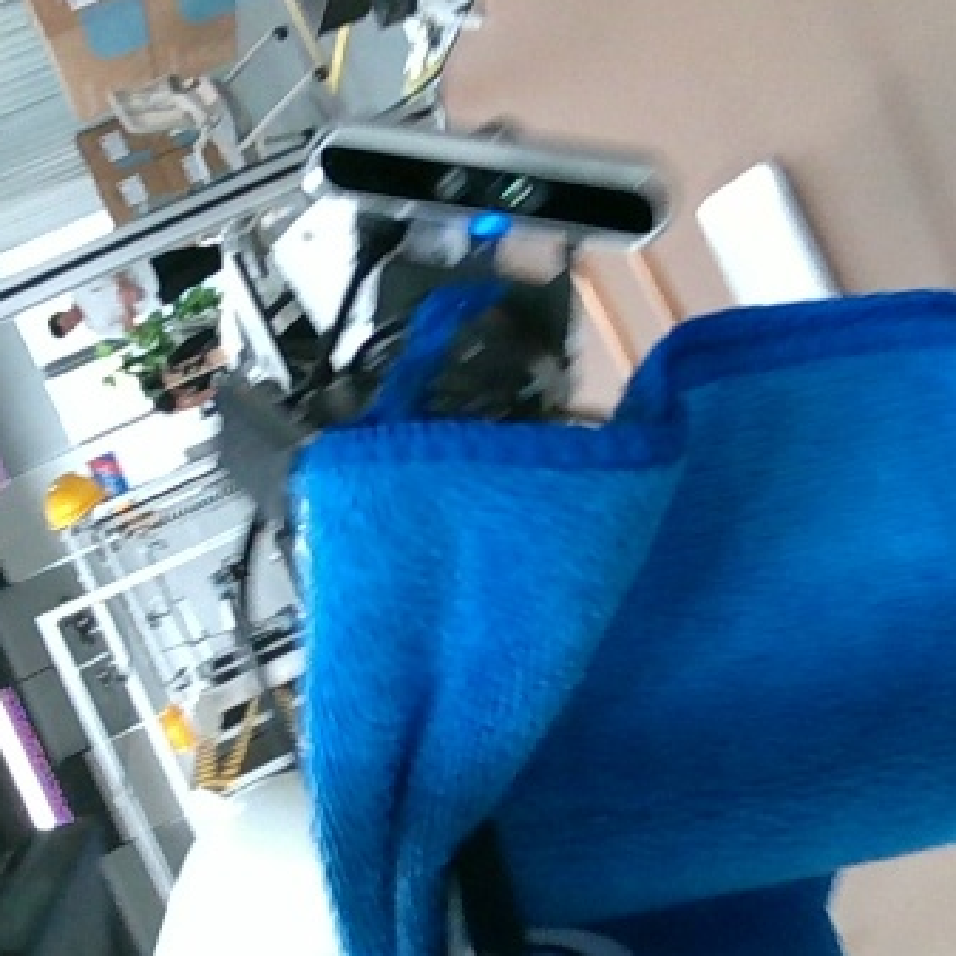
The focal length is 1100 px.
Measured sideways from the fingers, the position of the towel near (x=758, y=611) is 0.069 m right.
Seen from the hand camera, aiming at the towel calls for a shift up.
